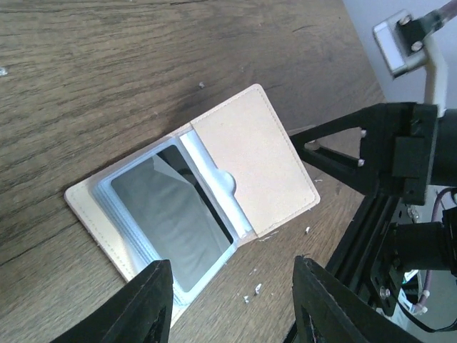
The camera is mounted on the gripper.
Prompt: How far sideways must you move the gripper to be aligned with the holder at (257, 168)?
Response: Right: 0.018 meters

Prompt: How far in front of the tool tip does the holder at (257, 168) sit along the gripper's pointing direction, ignoring sideways offset?
Options: 0.258 meters | 0.079 meters | 0.118 meters | 0.174 meters
Response: 0.118 meters

